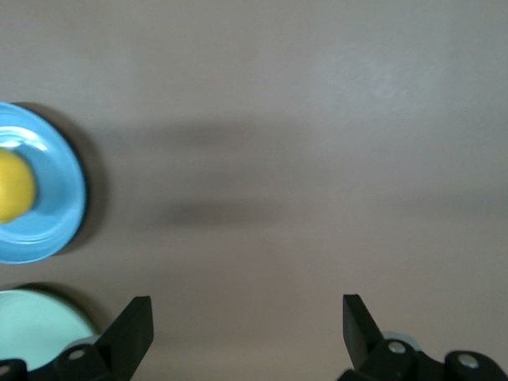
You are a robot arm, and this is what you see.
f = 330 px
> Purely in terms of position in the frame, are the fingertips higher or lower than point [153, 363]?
Higher.
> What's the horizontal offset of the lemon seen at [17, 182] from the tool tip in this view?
Left: 10.6 in.
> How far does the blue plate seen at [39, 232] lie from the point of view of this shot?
~16.0 in.
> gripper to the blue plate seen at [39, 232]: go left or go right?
Left.
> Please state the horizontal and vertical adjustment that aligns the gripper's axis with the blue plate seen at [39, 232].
Left: 11.0 in, down: 1.3 in.
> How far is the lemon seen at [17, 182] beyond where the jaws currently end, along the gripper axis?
~7.9 in.
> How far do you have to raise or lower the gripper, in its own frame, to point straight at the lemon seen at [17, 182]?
Up: 1.4 in.
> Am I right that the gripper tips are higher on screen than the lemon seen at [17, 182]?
No.
